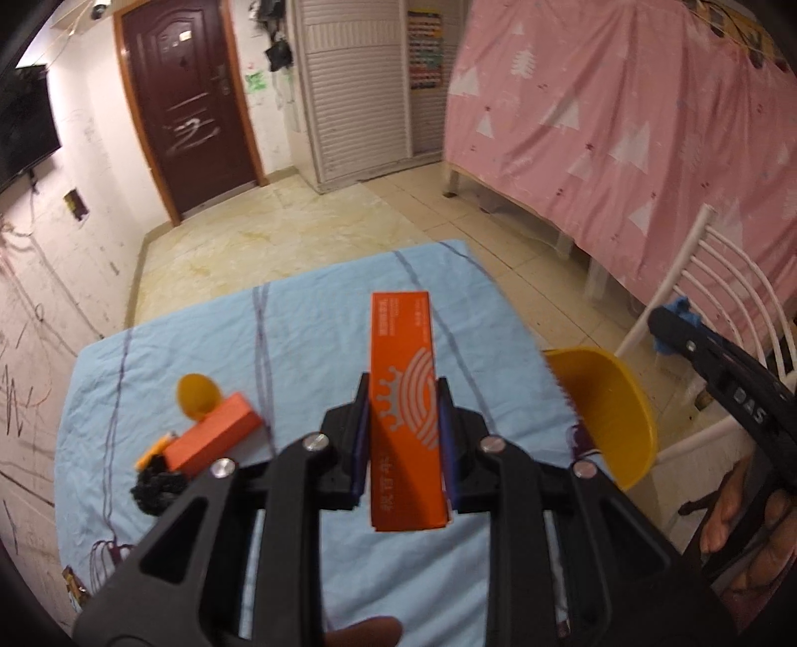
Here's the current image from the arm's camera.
<question>Would shoving the orange peel rightward bring it closer to the middle of the picture?</question>
<answer>yes</answer>
<question>If the yellow bin at pixel 605,408 were pushed a little toward the right edge of the frame, would it get farther from the centre?</question>
<answer>yes</answer>
